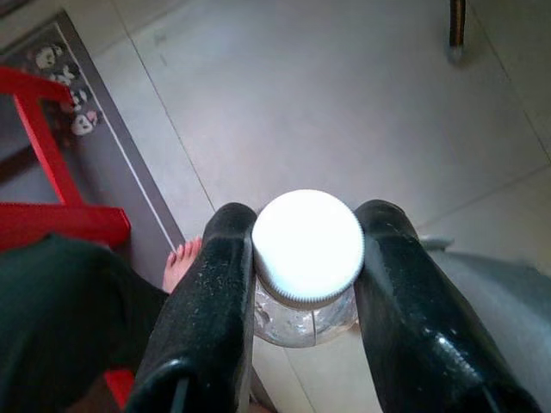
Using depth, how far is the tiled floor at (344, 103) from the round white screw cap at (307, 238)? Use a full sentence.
The vector from the tiled floor at (344, 103) to the round white screw cap at (307, 238) has a length of 619 mm.

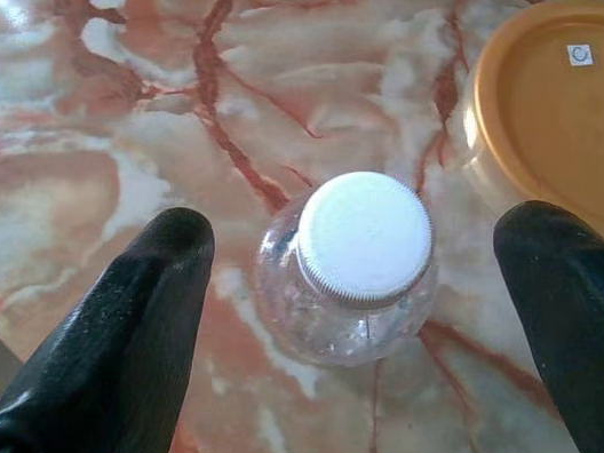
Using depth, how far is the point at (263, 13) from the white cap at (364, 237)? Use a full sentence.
The vector from the point at (263, 13) to the white cap at (364, 237) has a length of 237 mm.

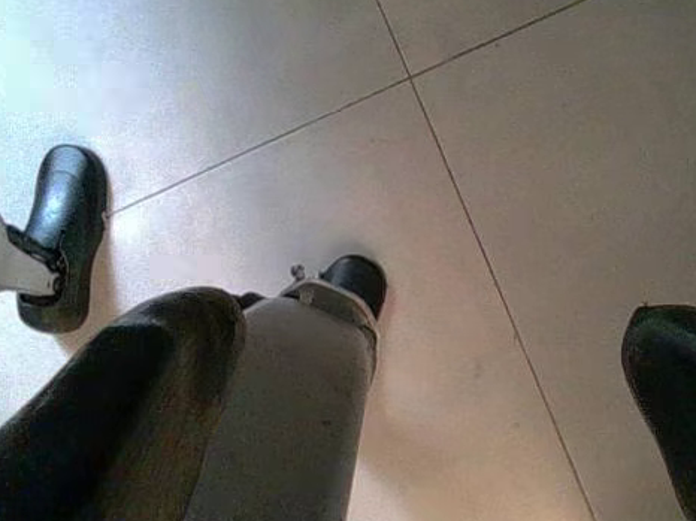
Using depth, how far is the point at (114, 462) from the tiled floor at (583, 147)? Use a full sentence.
The vector from the point at (114, 462) to the tiled floor at (583, 147) has a length of 589 mm.

